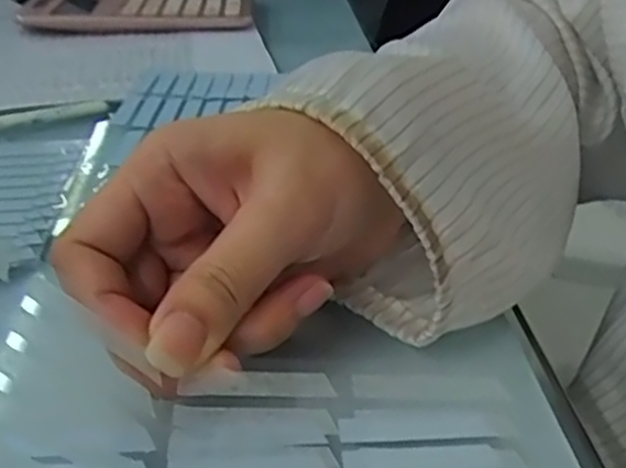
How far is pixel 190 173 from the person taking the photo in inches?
8.73

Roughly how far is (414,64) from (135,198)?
10.0cm

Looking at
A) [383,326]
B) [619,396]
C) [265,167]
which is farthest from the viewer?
[619,396]

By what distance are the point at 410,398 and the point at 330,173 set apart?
67mm

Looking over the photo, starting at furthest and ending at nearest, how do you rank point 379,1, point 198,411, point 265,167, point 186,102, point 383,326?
1. point 379,1
2. point 186,102
3. point 383,326
4. point 265,167
5. point 198,411

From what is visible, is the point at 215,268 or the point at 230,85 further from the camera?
the point at 230,85

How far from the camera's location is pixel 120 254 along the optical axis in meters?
0.22

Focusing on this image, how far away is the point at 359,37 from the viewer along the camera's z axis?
2.574 ft

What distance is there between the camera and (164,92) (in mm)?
443

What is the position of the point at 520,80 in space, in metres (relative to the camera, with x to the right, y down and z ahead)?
(0.082, -0.060, 0.301)

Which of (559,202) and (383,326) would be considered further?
(559,202)

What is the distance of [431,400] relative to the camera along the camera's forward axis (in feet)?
0.67

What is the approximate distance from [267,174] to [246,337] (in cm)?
4.8

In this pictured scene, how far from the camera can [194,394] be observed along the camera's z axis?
19.8cm

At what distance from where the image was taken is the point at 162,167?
22.0 cm

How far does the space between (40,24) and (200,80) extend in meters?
0.24

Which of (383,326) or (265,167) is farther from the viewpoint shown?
(383,326)

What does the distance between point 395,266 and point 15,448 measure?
0.14 metres

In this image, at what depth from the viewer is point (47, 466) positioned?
0.20 m

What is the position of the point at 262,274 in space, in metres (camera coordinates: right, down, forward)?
(-0.014, 0.011, 0.213)

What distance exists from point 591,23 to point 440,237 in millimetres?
161

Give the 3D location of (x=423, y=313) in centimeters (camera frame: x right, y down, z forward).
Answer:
(3.7, 2.7, 25.7)

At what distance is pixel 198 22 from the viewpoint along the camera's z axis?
0.57 m
